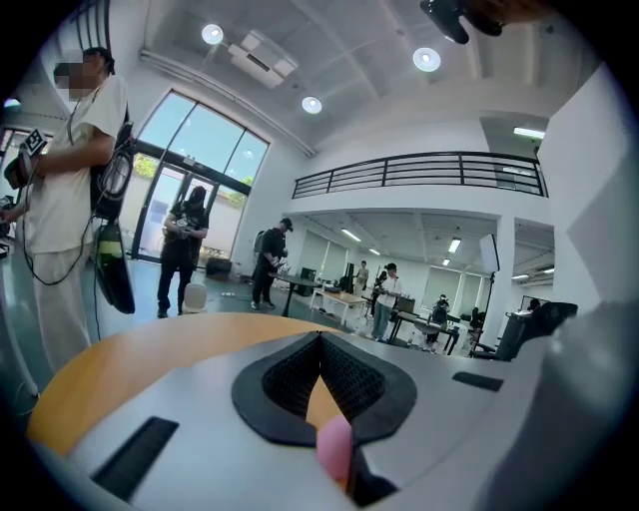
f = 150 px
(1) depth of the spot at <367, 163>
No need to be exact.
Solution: 283 cm.
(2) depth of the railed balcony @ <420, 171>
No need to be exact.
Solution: 218 cm.
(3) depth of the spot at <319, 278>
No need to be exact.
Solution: 594 cm.
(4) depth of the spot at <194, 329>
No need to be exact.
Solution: 42 cm.
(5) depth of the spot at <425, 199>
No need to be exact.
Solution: 197 cm.
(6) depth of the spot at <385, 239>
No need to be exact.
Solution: 448 cm.
